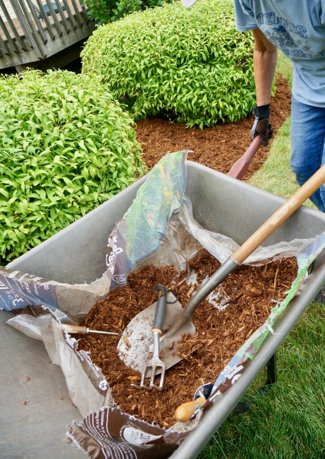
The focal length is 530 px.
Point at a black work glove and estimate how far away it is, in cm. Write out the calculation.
Pixel: (262, 123)
Edges: (261, 105), (263, 146)
Size in the image = sqrt((263 - 261)**2 + (146 - 105)**2) = 41 px
Actual size ~ 14.0 cm
Depth = focal length * actual size / size in the image = 530 * 14.0 / 41 = 181.0 cm
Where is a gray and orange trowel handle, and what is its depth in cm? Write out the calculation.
Pixel: (160, 309)
Edges: (158, 332), (162, 285)
Size in the image = sqrt((162 - 158)**2 + (332 - 285)**2) = 47 px
Actual size ~ 13.5 cm
Depth = focal length * actual size / size in the image = 530 * 13.5 / 47 = 152.2 cm
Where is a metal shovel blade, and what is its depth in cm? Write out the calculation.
Pixel: (143, 337)
Edges: (125, 363), (182, 308)
Size in the image = sqrt((182 - 125)**2 + (363 - 308)**2) = 79 px
Actual size ~ 22.7 cm
Depth = focal length * actual size / size in the image = 530 * 22.7 / 79 = 152.3 cm
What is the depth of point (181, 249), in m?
1.691
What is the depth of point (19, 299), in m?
1.377
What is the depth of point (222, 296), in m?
1.562
